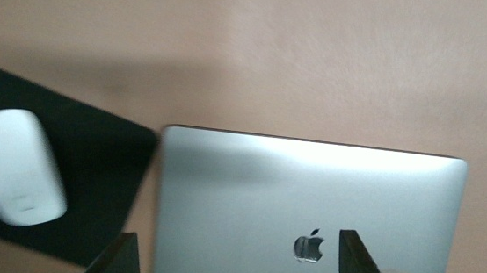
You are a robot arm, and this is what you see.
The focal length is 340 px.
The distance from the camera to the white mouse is 30.4cm.
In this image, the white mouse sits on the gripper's left.
